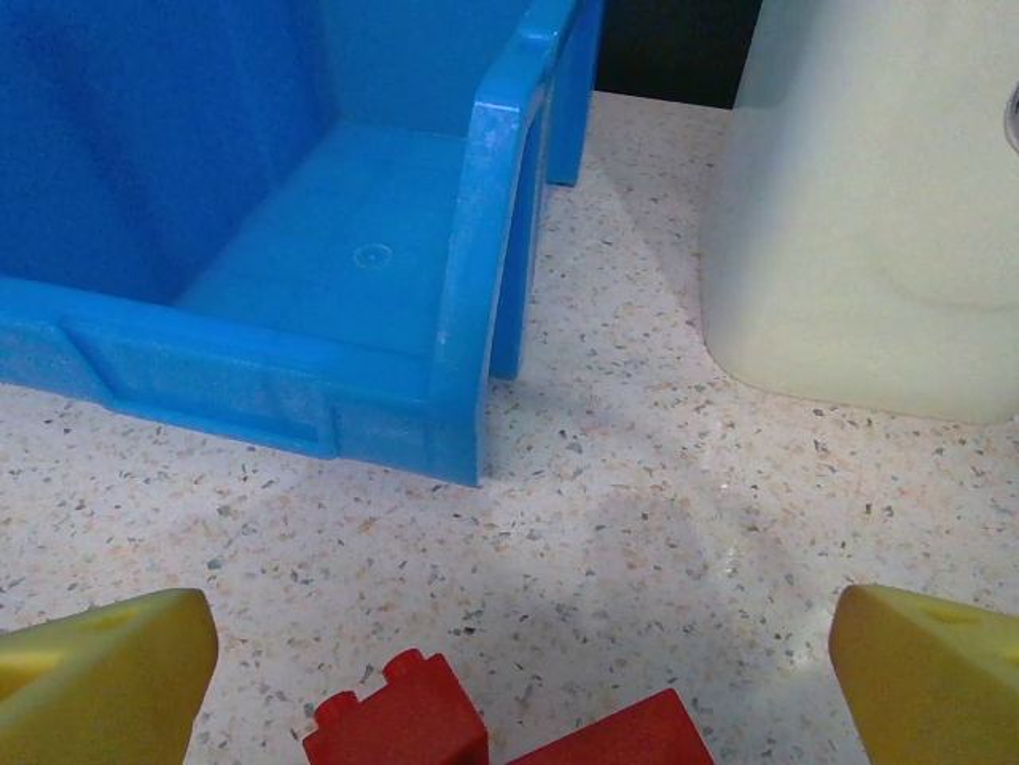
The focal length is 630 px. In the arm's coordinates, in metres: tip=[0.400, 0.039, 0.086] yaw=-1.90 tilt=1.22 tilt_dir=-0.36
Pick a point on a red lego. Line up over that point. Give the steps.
Red lego: at (419, 721)
Where the gripper would land: (501, 750)
Error right in the picture ~ -0.017 m
Error up in the picture ~ -0.002 m
Picture right, in the arm's axes = (cos(yaw), sin(yaw)) = (cos(-1.90), sin(-1.90)) = (-0.323, -0.946)
Picture up, in the arm's axes = (-sin(yaw), cos(yaw)) = (0.946, -0.323)
Move = error right * picture right + error up * picture up = -0.017 * (-0.323, -0.946) + (-0.002) * (0.946, -0.323) = (0.004, 0.017) m
Goal = tip + move = (0.400, 0.039) + (0.004, 0.017) = (0.404, 0.056) m
Distance to move = sqrt(0.004**2 + 0.017**2) = 0.017 m
Lined up before the move (within 0.02 m)? 0.017 < 0.02, so yes
